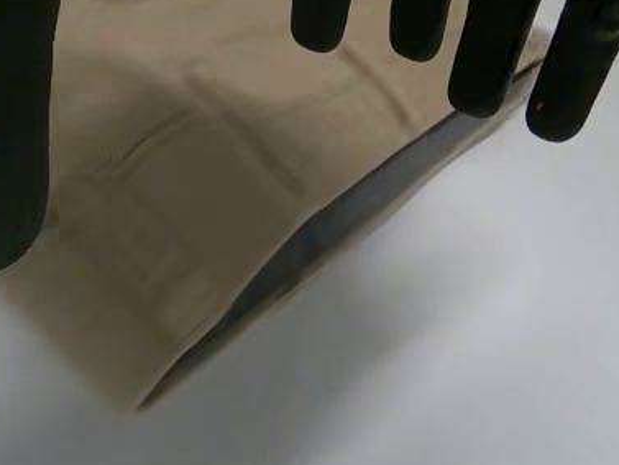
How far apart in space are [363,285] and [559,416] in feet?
0.310

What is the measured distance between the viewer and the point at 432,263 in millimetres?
265

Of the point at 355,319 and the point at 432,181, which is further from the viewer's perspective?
the point at 432,181

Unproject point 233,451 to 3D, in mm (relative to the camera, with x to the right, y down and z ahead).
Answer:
(-21, 61, 181)

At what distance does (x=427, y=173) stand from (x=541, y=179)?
0.295 ft

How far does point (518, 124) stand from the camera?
371 mm

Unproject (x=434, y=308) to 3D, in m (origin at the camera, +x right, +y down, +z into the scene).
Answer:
(0.048, 0.029, 0.251)

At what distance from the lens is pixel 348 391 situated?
0.693 feet

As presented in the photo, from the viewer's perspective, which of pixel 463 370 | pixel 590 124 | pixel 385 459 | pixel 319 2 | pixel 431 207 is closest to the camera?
pixel 319 2

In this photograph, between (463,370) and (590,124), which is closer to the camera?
(463,370)

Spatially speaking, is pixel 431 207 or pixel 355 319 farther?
pixel 431 207

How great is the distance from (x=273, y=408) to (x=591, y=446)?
13.8 centimetres

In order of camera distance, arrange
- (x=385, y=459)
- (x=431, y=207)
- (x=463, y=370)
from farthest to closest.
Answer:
(x=431, y=207), (x=463, y=370), (x=385, y=459)

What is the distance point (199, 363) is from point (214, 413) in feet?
0.048

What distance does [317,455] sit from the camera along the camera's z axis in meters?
0.193

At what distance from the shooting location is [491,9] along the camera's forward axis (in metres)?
0.129

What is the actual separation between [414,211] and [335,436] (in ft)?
0.369

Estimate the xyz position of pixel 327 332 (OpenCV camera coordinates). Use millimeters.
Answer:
(6, 34, 220)

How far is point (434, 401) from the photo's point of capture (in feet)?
0.741

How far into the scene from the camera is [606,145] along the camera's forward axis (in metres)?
0.416

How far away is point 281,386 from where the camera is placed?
200 millimetres

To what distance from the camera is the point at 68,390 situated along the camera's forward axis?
0.170 m

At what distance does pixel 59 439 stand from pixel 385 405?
102mm
